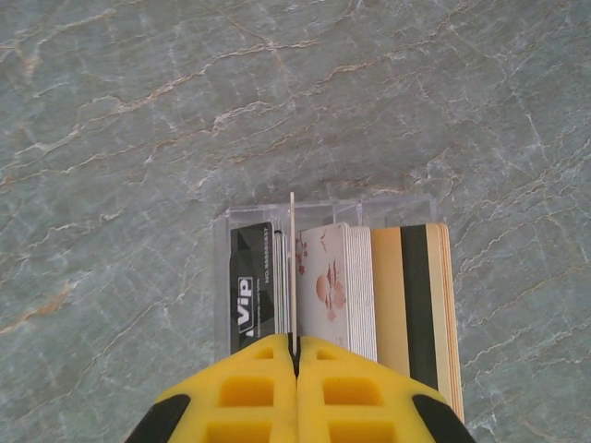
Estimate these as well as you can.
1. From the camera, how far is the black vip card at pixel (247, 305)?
19.2 centimetres.
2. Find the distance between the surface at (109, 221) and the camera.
23.0 centimetres.
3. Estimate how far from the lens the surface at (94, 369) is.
21.9 centimetres.
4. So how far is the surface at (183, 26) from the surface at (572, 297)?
30.7 centimetres.
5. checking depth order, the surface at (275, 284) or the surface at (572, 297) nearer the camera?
The surface at (275, 284).
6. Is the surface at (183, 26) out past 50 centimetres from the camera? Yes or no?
No.
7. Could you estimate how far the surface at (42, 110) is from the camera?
24.1 centimetres.
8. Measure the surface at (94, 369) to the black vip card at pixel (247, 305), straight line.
11.2 centimetres.
